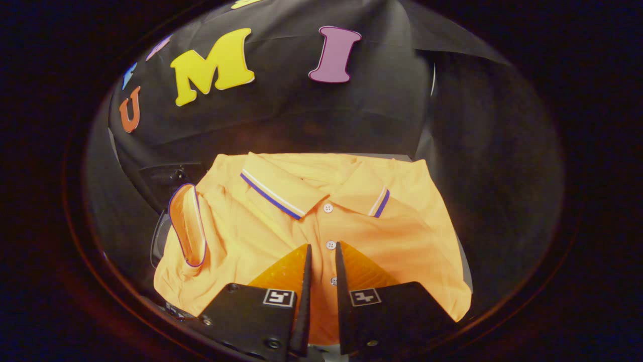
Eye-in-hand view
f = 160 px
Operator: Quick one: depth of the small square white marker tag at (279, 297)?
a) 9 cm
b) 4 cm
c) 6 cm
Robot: c
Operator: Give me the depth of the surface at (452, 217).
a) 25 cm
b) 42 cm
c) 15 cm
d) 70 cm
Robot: b
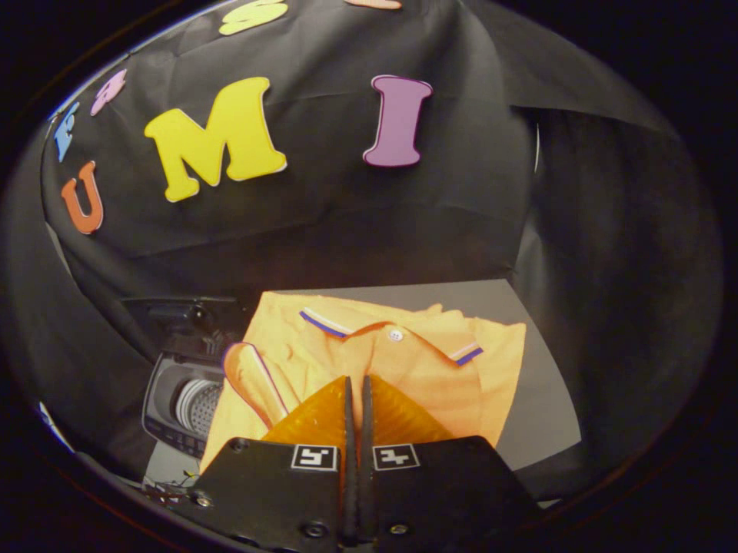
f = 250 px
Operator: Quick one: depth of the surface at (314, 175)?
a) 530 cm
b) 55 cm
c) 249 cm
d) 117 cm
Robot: b
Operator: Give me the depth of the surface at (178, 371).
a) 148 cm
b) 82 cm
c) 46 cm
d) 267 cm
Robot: c
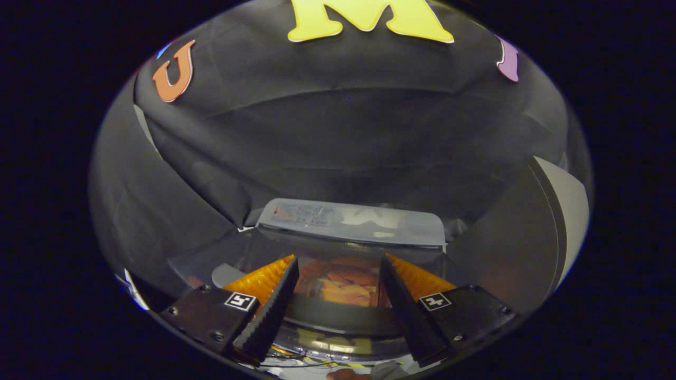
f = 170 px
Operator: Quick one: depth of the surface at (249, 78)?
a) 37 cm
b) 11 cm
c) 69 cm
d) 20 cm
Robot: d
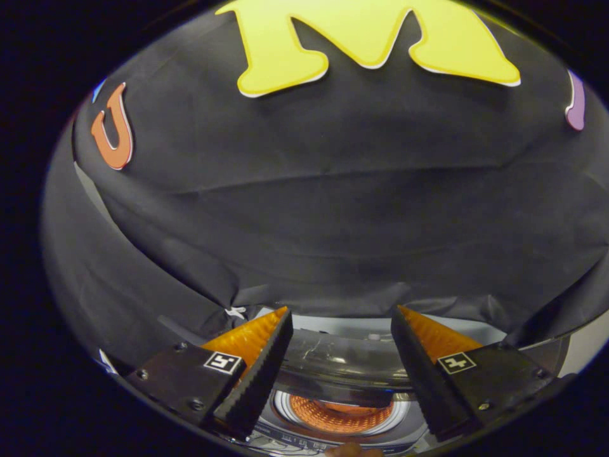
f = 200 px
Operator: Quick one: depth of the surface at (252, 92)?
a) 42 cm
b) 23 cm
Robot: b
